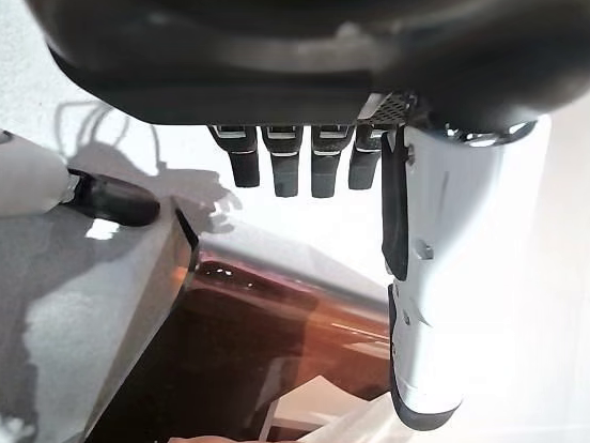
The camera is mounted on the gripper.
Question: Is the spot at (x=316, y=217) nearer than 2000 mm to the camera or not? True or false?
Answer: True.

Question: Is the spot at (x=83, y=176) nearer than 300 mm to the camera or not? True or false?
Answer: False.

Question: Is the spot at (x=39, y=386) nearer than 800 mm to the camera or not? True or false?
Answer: True.

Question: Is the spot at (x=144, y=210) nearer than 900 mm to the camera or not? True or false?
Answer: True.

